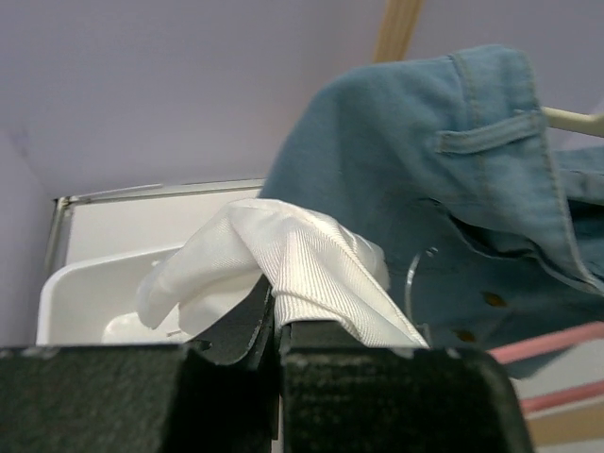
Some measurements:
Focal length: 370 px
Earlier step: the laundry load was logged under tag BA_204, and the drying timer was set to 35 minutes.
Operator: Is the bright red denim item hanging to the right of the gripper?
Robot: There is a denim item hanging on the right, but it is blue, not red.
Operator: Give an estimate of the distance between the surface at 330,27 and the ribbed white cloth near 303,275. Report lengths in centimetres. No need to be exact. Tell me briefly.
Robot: Somewhere around 58 cm.
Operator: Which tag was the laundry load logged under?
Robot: BA_204
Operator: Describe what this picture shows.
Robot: A dark gripper holds a ribbed white cloth in front of a hanging blue denim item, with a white tray and a pale wall behind.
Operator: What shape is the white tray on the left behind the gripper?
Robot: It looks rectangular with rounded corners.
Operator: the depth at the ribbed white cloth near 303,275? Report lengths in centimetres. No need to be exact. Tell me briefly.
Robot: About 10 cm.
